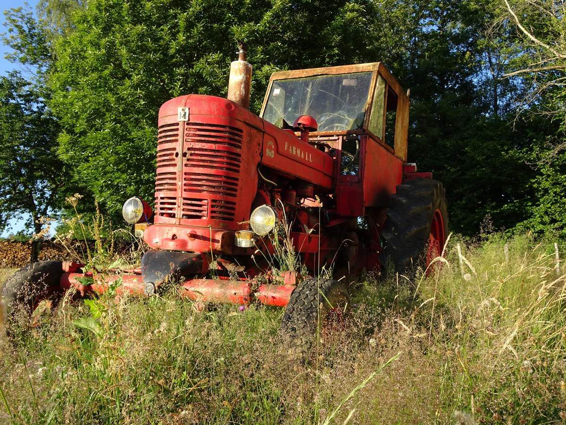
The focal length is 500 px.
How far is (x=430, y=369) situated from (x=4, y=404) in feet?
5.75

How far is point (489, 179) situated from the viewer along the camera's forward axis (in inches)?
527

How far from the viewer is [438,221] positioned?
6.46 metres

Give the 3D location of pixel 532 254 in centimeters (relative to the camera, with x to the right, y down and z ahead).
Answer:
(340, 57, 676)

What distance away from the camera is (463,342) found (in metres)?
2.59

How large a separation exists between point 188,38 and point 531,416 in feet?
33.2

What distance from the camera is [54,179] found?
15055 millimetres

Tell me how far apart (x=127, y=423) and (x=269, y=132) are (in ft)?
8.18

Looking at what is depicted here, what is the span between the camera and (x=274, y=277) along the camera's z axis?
10.7ft

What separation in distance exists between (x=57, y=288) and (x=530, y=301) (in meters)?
3.59

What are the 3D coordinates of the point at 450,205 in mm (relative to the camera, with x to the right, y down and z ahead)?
(4843, -198, 14305)

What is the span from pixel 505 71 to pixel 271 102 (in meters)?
13.0

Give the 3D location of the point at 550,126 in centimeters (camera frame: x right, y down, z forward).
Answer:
(699, -225, 1295)

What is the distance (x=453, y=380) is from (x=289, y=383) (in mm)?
808

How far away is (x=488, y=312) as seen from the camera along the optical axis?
2.52 metres

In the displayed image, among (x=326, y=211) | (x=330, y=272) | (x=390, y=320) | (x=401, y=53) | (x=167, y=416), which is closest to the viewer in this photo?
(x=167, y=416)

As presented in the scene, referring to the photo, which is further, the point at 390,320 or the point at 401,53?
the point at 401,53

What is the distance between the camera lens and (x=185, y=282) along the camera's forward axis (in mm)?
3205

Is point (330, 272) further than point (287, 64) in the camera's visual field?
No

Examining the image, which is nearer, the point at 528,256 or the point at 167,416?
the point at 167,416

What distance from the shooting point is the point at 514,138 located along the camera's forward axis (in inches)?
541

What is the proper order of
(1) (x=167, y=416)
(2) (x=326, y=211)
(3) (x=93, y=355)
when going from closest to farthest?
(1) (x=167, y=416)
(3) (x=93, y=355)
(2) (x=326, y=211)

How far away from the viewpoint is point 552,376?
2502 mm
